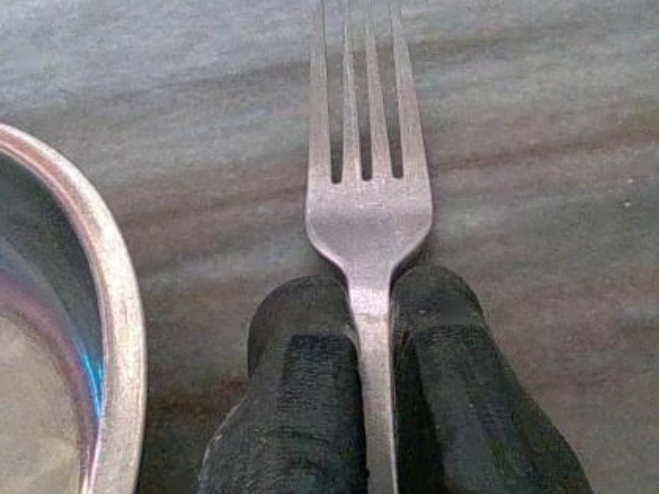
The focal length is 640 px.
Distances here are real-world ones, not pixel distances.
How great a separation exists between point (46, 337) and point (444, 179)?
77 millimetres

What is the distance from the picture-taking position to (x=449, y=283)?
0.326 feet

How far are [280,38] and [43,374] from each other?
0.090 metres

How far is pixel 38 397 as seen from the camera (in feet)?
0.352

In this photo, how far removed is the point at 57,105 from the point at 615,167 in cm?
12.4

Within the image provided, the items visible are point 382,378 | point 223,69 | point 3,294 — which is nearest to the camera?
point 382,378

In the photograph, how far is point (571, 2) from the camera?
139 millimetres

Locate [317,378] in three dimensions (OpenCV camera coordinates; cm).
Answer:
(-0.1, 1.5, 7.0)

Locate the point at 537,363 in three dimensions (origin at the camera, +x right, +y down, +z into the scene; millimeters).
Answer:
(30, 17, 91)

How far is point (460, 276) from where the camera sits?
3.99 inches

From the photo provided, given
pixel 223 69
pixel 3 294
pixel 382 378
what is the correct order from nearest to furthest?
pixel 382 378, pixel 3 294, pixel 223 69

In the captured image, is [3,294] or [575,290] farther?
[3,294]

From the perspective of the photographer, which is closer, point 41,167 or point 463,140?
point 41,167

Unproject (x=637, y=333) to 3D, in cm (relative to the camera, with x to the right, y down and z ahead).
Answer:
(4.5, 1.3, 9.3)

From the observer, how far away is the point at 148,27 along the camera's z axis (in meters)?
0.164

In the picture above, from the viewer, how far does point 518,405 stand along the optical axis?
0.072 metres

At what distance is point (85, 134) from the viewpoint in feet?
0.470

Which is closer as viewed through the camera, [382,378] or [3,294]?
[382,378]

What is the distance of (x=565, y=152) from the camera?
11.5 centimetres

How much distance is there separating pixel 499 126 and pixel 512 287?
36mm

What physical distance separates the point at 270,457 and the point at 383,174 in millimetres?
73

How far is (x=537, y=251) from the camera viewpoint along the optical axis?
0.341 ft
